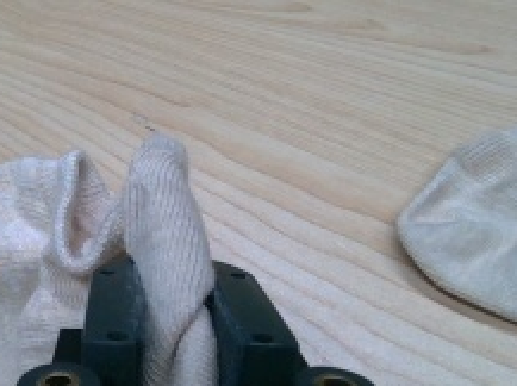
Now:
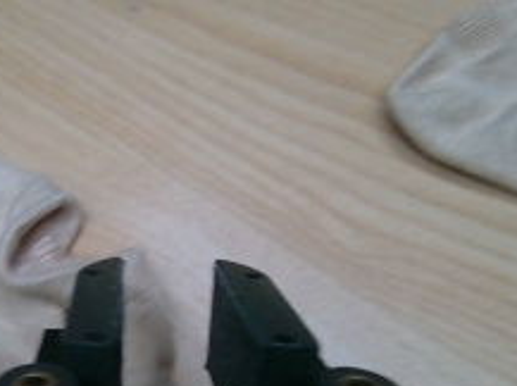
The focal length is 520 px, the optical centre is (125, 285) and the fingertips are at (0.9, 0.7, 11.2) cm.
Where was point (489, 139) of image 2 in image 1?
[502, 273]
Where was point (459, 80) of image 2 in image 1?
[469, 207]
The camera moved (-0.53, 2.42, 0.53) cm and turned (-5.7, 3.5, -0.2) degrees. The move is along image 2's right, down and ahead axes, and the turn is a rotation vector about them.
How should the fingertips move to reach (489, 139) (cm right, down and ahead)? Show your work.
In image 1: (502, 273)
Lens distortion: small
With the camera's turn undone = (502, 273) rotated by (5.7, -3.5, 0.2) degrees = (458, 224)
Shift in y = 224 - 139 = 85 px
Pixels from centre = 224 - 285 = -61 px
Depth = (focal length × move down - pixels from centre × move ahead) / shift = (520 × 2.42 - (-61) × 0.53) / 85 = (1258.4 - (-32.33)) / 85 = 1290.73 / 85 = 15.2 cm
Right of the camera ≈ 10.8 cm
Down from the camera ≈ -4.3 cm
From the fingertips = (right, down, depth) - fingertips = (10.8, -4.3, 15.2) - (0.9, 0.7, 11.2) = (9.9, -5.0, 4.0) cm
Is that point where the fingertips would close? no
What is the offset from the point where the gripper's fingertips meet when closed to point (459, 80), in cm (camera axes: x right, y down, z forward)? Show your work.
In image 1: (469, 207)
Lens distortion: small
With the camera's turn undone = (469, 207) rotated by (5.7, -3.5, 0.2) degrees = (432, 158)
Shift in y = 158 - 80 = 78 px
Pixels from centre = 158 - 285 = -127 px
Depth = (focal length × move down - pixels from centre × move ahead) / shift = (520 × 2.42 - (-127) × 0.53) / 78 = (1258.4 - (-67.31)) / 78 = 1325.71 / 78 = 17.0 cm
Right of the camera = (x - centre x) × depth / focal length = (459 - 125) × 17.0 / 520 = 10.9 cm
Down from the camera = (y - centre y) × depth / focal length = (80 - 285) × 17.0 / 520 = -6.7 cm
From the fingertips = (right, down, depth) - fingertips = (10.9, -6.7, 17.0) - (0.9, 0.7, 11.2) = (10.0, -7.4, 5.8) cm
Is that point where the fingertips would close? no
